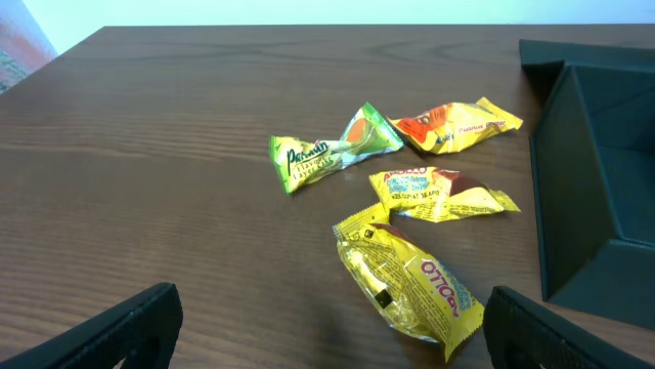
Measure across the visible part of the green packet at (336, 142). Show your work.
Real size ≈ 11.4 cm
Endpoints: (275, 167), (387, 122)
Size in the image = √((387 − 275)² + (167 − 122)²) = 121 px
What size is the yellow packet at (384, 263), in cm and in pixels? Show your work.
Real size ≈ 10.4 cm
Endpoints: (343, 222), (462, 340)
Size in the image = √((462 − 343)² + (340 − 222)²) = 168 px
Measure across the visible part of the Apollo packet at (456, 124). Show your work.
Real size ≈ 4.4 cm
Endpoints: (451, 104), (463, 148)
Size in the image = √((463 − 451)² + (148 − 104)²) = 46 px
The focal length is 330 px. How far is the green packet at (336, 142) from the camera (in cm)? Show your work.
Depth = focal length × real size / size in the image = 330 × 11.4 / 121 = 31.1 cm
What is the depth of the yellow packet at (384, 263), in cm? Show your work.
Depth = focal length × real size / size in the image = 330 × 10.4 / 168 = 20.4 cm
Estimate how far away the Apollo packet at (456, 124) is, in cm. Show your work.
Depth = focal length × real size / size in the image = 330 × 4.4 / 46 = 31.6 cm
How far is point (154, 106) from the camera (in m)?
0.423
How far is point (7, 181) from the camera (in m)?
0.341
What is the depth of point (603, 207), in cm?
17.8
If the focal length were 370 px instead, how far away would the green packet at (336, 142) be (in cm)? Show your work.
Depth = focal length × real size / size in the image = 370 × 11.4 / 121 = 34.9 cm
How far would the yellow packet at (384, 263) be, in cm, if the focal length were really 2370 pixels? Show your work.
Depth = focal length × real size / size in the image = 2370 × 10.4 / 168 = 146.7 cm
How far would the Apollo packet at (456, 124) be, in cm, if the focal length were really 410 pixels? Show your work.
Depth = focal length × real size / size in the image = 410 × 4.4 / 46 = 39.2 cm
